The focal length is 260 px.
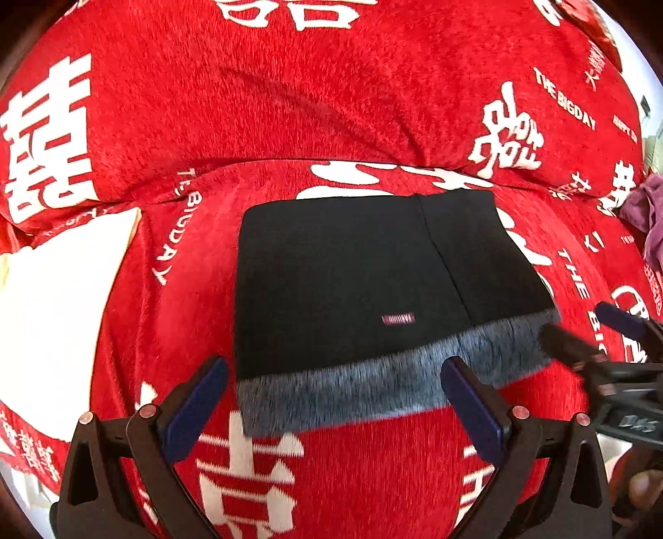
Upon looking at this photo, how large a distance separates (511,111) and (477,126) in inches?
3.24

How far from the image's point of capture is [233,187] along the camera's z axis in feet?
1.14

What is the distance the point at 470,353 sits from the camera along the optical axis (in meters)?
0.14

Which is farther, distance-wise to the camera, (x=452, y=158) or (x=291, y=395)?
(x=452, y=158)

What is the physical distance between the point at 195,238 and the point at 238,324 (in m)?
0.20

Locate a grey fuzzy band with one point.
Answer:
(373, 390)

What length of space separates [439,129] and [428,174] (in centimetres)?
8.7

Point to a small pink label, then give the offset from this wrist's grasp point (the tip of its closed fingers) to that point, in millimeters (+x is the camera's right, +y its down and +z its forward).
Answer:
(399, 319), offset (42, -11, 29)

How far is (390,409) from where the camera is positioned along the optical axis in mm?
133

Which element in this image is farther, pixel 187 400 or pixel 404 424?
pixel 404 424

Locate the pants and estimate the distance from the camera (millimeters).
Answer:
[365,290], 174 millimeters

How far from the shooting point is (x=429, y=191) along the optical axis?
13.89 inches

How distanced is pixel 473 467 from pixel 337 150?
41.7cm

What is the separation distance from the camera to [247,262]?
0.629 ft

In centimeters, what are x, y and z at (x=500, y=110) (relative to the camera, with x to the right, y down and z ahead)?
(28.0, -28.7, 28.6)

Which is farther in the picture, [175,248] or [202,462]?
[175,248]

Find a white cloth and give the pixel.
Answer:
[54,315]

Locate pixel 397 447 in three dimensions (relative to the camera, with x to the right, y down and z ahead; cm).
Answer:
(5.0, 13.1, 16.7)

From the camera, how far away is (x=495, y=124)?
304 mm

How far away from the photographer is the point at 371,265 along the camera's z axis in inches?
7.33

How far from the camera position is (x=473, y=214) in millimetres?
221

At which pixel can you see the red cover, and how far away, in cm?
(269, 116), 28.4 cm

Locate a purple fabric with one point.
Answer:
(647,216)
